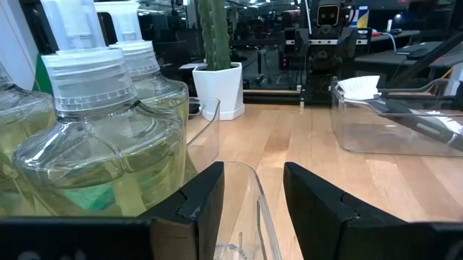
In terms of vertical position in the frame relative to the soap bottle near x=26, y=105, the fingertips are further down.
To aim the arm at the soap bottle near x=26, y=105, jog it 14.5 centimetres to the left and 2.0 centimetres up.
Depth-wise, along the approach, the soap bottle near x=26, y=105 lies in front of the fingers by 5.1 centimetres.
